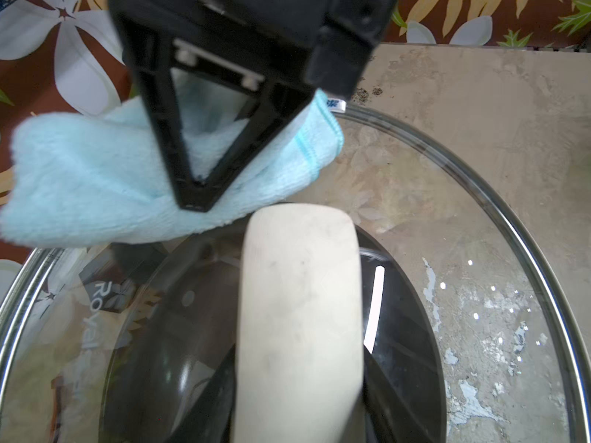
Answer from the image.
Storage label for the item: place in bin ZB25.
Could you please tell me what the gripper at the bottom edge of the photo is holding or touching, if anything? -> It appears to be holding a cream-coloured bar with rounded corners.
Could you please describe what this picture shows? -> A close-up view from a gripper shows a cream-coloured bar in front of a round, clear lid with a metal rim, with a light blue cloth and another black gripper nearby on a patterned surface.
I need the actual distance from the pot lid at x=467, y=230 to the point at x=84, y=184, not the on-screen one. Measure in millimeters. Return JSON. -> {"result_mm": 385}
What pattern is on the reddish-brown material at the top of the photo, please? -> A floral and leaf pattern
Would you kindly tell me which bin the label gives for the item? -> Bin ZB25
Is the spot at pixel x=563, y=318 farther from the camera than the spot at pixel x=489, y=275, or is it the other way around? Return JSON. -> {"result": "spot at pixel x=489, y=275"}
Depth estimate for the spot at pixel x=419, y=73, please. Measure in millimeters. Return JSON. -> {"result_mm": 464}
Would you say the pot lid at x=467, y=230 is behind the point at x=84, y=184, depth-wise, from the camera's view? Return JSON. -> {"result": true}
